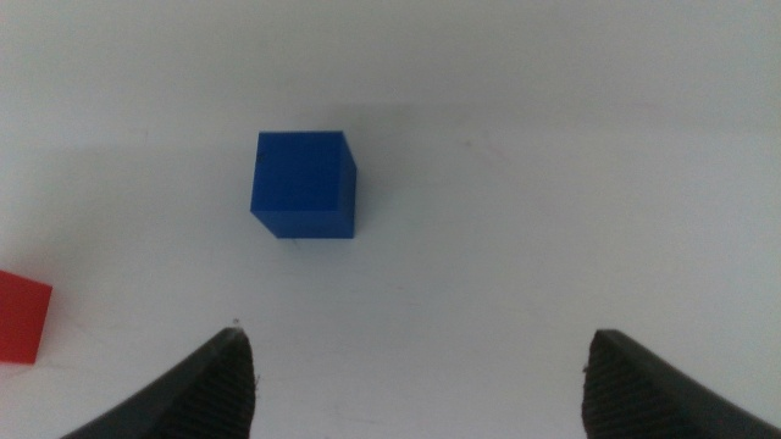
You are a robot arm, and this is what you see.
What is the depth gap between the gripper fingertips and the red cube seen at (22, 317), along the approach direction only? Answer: The red cube seen at (22, 317) is 18.4 cm ahead.
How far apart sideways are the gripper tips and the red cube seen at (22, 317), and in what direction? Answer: Maybe 22.4 cm to the left.
